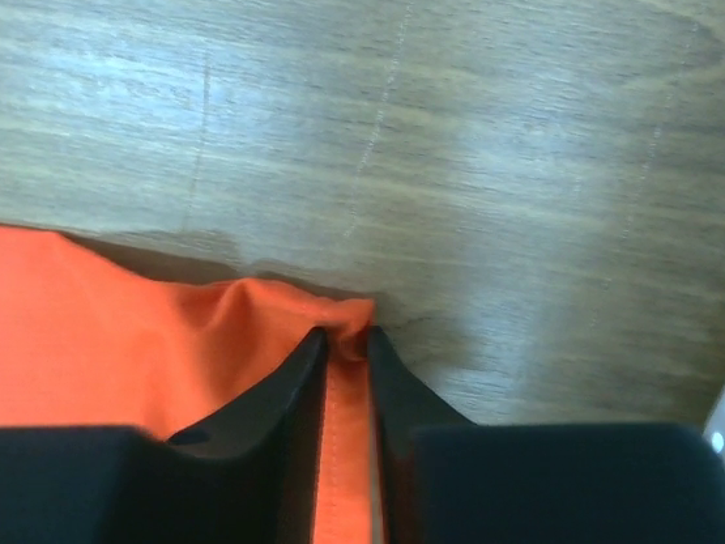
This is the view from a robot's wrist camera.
How far is pixel 348,195 to pixel 18,8 (inches)?
Answer: 3.8
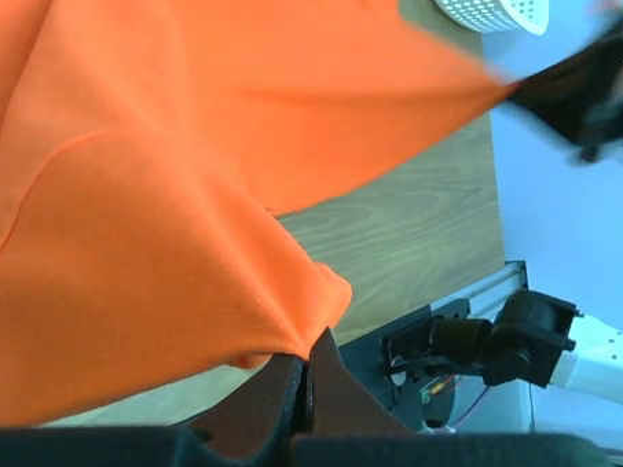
How far is pixel 435,330 to pixel 552,302 (inches)?
Answer: 4.9
